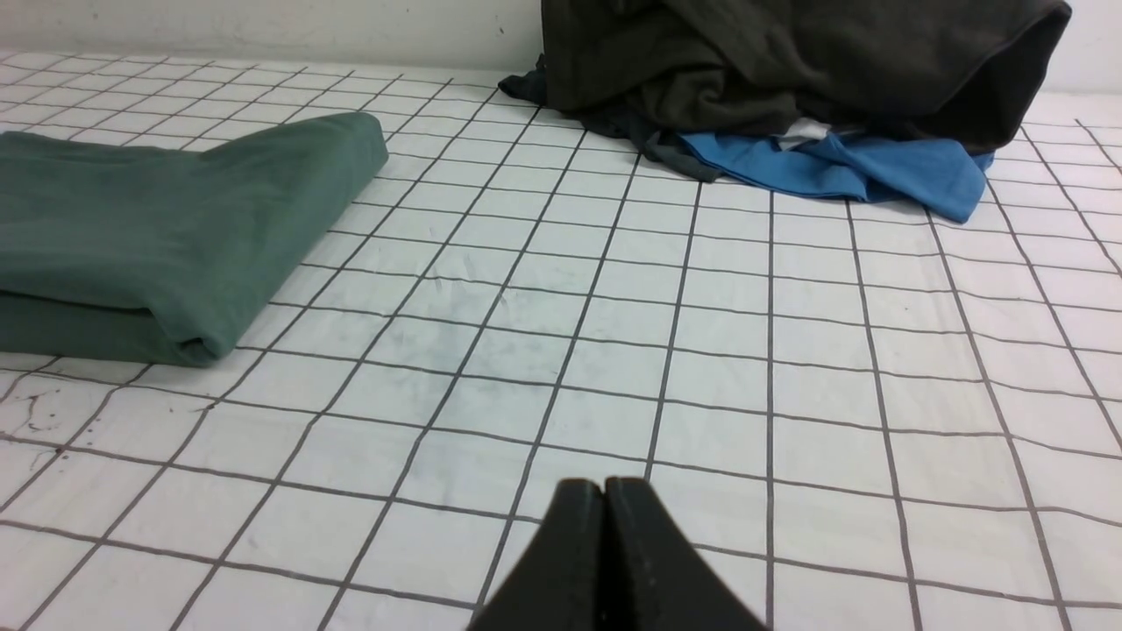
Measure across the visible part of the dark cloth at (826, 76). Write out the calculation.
True size: about 35.6 cm
Opposite edges: (547, 76), (1043, 76)
Apparent size = 1043 - 547 = 496 px
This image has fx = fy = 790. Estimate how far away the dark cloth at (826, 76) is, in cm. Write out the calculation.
Distance = focal length * true size / apparent size = 790 * 35.6 / 496 = 56.7 cm
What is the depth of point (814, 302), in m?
0.422
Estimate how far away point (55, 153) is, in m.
0.574
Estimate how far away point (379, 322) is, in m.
0.400
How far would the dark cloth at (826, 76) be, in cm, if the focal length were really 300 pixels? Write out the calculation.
Distance = focal length * true size / apparent size = 300 * 35.6 / 496 = 21.5 cm
